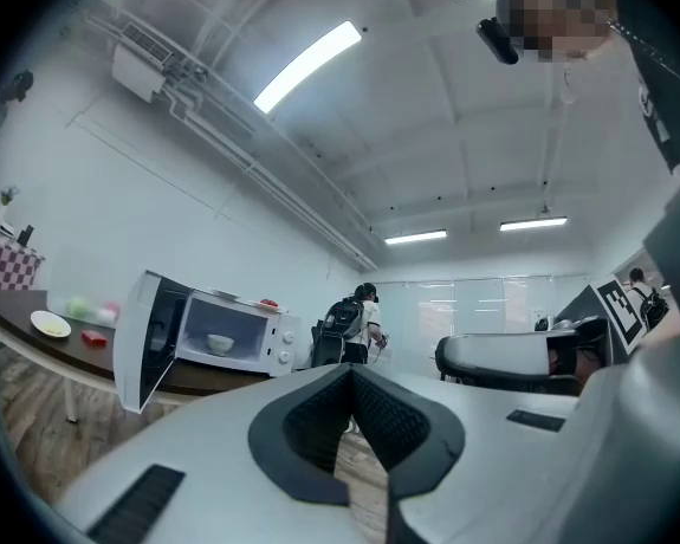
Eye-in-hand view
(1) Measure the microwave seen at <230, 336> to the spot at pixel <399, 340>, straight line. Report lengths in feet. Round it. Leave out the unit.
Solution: 12
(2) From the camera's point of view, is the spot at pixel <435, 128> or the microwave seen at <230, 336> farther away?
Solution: spot at pixel <435, 128>
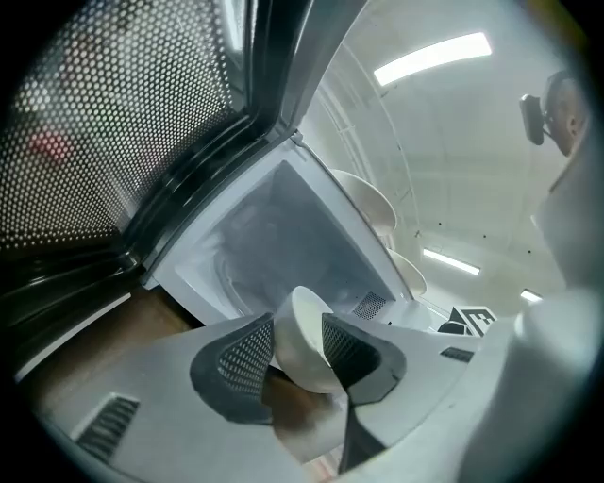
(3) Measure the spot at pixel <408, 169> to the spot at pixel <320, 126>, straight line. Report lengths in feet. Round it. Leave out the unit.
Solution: 6
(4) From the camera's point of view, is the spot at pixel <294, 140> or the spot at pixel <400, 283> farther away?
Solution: spot at pixel <400, 283>
